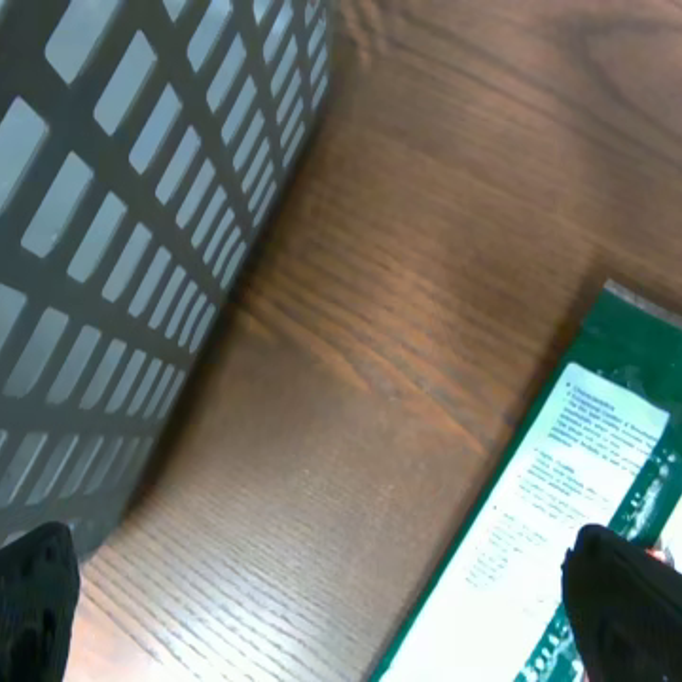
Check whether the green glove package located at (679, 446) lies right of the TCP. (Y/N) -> Y
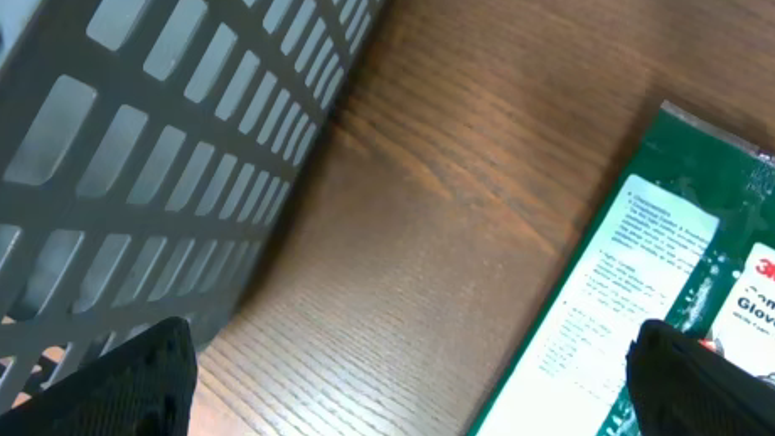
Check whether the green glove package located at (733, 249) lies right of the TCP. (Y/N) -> Y
